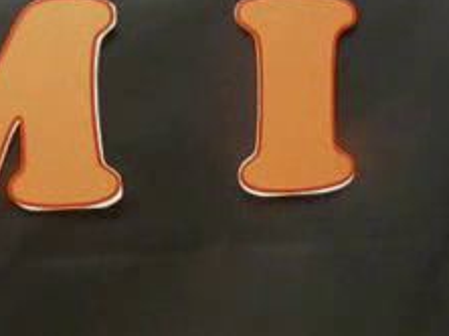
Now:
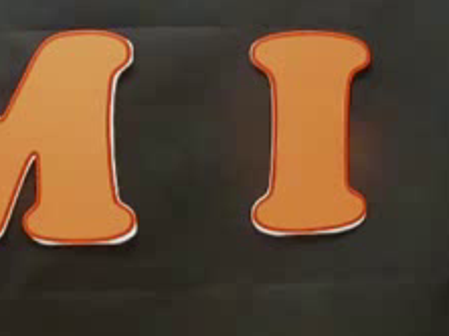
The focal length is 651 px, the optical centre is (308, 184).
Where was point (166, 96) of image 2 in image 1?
[151, 57]
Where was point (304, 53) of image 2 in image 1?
[289, 13]
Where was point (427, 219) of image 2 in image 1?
[417, 179]
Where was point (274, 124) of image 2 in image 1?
[259, 84]
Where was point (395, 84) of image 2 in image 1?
[382, 43]
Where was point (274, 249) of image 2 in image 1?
[262, 211]
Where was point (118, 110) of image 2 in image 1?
[101, 73]
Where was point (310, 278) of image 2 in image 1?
[299, 239]
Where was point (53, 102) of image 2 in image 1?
[36, 66]
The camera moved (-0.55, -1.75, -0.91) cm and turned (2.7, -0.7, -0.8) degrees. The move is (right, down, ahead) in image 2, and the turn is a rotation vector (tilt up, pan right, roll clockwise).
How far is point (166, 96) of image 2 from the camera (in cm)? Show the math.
In image 1: (151, 57)
Lens distortion: too large to triangulate
Depth by eye ~ 80.8 cm
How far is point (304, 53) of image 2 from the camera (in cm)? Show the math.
In image 1: (289, 13)
Lens distortion: too large to triangulate
Depth by eye ~ 84.5 cm
